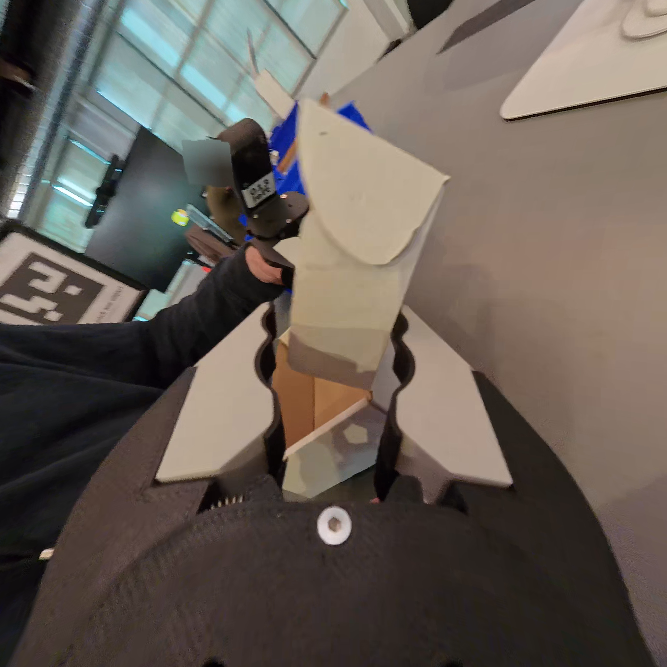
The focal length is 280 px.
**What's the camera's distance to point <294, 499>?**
Close to 243 mm.

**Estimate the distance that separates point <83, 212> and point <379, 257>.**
That's roughly 5534 mm.

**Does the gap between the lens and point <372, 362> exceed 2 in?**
yes

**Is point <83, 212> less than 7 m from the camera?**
yes

